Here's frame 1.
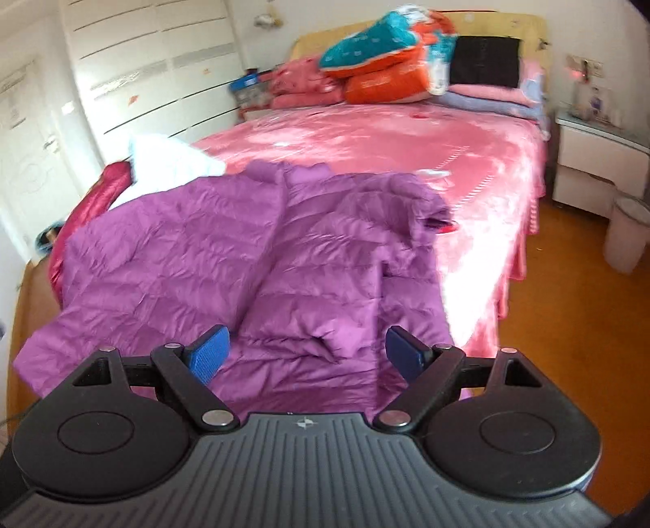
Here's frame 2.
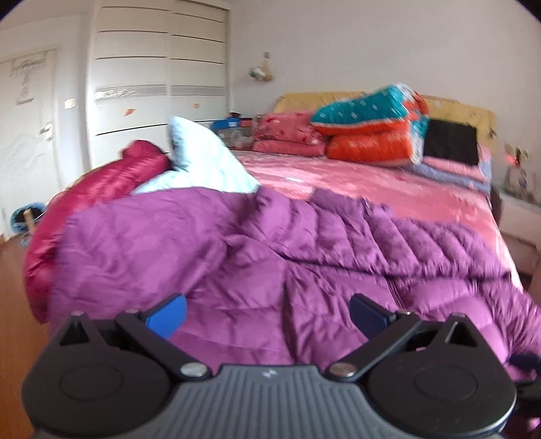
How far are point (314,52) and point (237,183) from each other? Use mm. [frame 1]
1953 mm.
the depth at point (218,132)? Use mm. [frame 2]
2528 mm.
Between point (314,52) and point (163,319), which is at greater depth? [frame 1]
Point (314,52).
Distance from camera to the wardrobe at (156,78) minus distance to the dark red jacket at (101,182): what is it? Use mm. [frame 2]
1579 mm.
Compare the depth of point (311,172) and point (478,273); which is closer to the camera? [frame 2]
Point (478,273).
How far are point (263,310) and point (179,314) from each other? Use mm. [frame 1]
126 mm.
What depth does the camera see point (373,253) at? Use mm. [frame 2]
312 mm.
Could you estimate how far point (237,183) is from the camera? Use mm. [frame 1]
612 mm.
